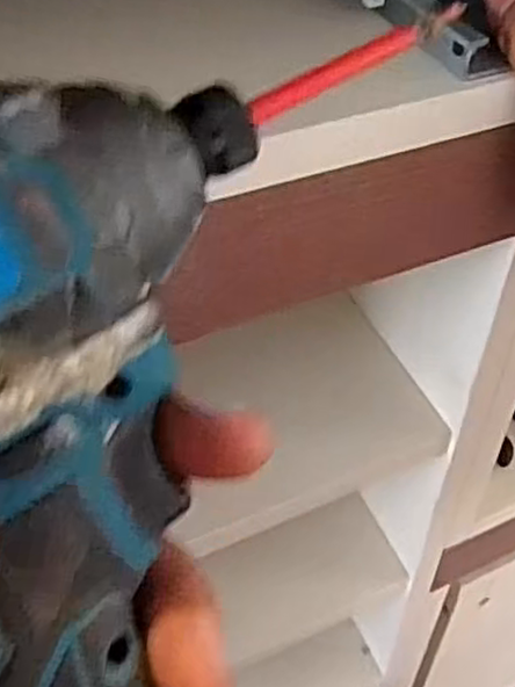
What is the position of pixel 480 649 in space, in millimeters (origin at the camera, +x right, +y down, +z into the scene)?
(265, 357, 985)

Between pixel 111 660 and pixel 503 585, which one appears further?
pixel 503 585

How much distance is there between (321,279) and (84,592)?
6.27 inches

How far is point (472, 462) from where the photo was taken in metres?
0.461

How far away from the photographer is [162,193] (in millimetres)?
154

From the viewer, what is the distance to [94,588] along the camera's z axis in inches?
6.20

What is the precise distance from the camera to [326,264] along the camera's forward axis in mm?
285

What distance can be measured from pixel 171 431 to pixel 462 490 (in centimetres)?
33.9

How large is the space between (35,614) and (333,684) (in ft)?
1.857

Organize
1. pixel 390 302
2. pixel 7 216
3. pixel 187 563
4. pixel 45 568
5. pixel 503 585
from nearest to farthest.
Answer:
pixel 7 216 < pixel 45 568 < pixel 187 563 < pixel 390 302 < pixel 503 585

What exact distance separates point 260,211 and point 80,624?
0.138m

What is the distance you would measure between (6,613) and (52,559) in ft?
0.037

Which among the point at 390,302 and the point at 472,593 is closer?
the point at 390,302

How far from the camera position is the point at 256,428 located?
17.1 centimetres

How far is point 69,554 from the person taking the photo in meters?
0.156

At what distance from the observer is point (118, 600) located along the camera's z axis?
6.31 inches

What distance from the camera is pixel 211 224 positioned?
0.245 m

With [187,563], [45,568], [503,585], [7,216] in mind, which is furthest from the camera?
[503,585]

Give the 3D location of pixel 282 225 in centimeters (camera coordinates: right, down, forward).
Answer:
(0.8, -3.9, 26.1)

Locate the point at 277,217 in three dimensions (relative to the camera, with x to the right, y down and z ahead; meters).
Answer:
(0.007, -0.041, 0.258)

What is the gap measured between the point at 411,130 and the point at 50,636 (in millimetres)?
177

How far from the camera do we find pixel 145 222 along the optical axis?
15.1 cm

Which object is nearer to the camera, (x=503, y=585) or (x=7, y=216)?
(x=7, y=216)
